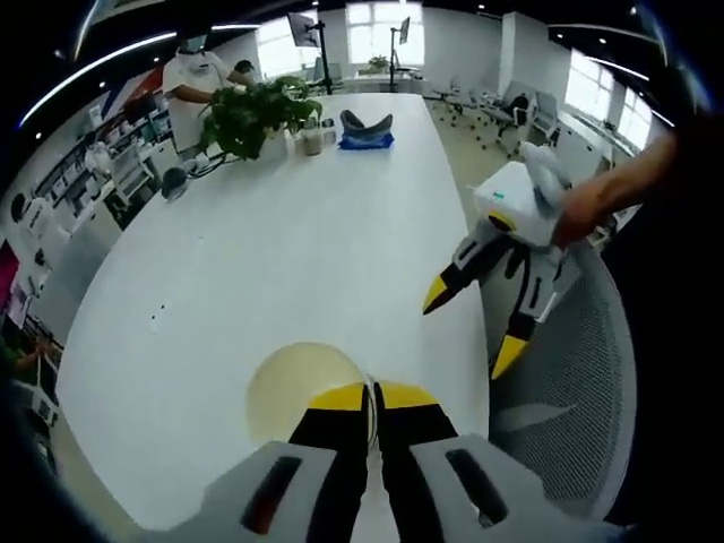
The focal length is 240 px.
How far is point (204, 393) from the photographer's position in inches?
10.36

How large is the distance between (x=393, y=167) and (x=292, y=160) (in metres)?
0.335

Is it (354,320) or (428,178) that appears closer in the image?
(354,320)

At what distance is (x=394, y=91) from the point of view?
8.345 ft

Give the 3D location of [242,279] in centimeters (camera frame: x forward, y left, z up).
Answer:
(39.4, 22.6, -1.5)

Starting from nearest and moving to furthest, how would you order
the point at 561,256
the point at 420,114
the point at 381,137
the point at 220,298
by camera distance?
the point at 561,256, the point at 220,298, the point at 381,137, the point at 420,114

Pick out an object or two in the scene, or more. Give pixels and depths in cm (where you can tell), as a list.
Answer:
- top paper cup [300, 386]
- white table [283, 250]: 43.4 cm

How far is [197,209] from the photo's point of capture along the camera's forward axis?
571 millimetres

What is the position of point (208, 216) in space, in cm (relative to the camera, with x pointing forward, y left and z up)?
(53.8, 43.2, 15.0)

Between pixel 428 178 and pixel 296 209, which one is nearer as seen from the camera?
pixel 296 209

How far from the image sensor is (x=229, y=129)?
516 millimetres

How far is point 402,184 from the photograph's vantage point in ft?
1.820

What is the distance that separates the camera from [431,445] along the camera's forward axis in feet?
0.173

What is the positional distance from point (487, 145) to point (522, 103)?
86.0 cm

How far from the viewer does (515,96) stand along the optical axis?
1.935 m

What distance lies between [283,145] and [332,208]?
393 millimetres

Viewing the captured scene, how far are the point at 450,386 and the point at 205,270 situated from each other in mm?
488

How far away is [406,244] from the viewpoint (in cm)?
42.7
